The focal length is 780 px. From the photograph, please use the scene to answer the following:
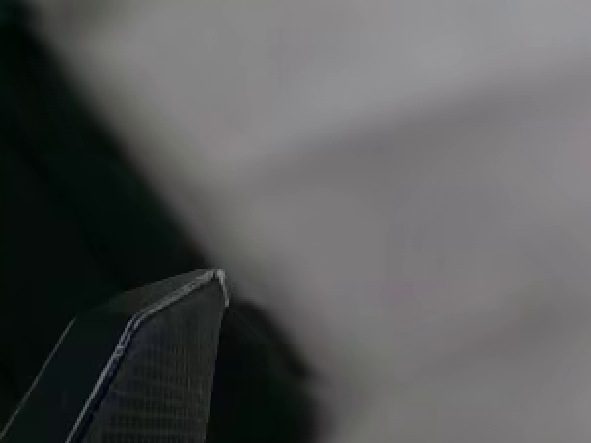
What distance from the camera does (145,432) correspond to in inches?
2.98

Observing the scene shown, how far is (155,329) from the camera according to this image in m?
0.080

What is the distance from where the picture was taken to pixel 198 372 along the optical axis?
0.315 ft

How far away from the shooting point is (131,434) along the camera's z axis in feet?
0.238
